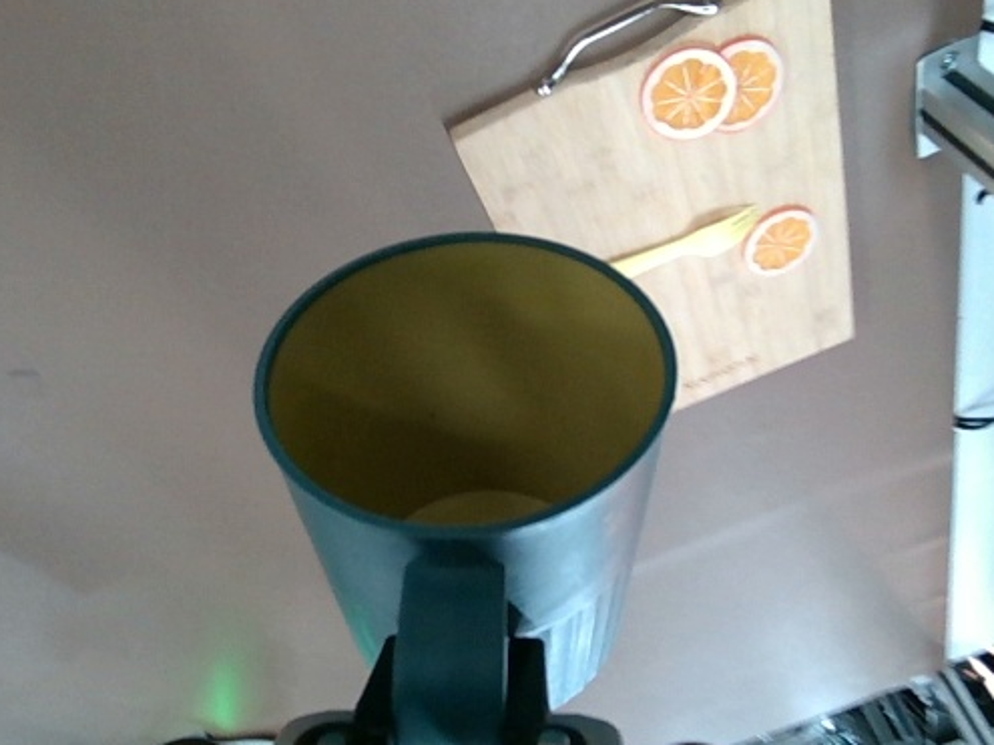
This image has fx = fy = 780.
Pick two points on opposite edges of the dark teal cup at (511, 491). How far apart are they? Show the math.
Physical span ≈ 10.0 cm
Opposite edges: (404, 244), (591, 675)
Span in pixels = √((591 - 404)² + (675 - 244)²) = 470 px
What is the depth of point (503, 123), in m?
0.472
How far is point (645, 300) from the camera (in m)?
0.148
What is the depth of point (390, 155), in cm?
49.1
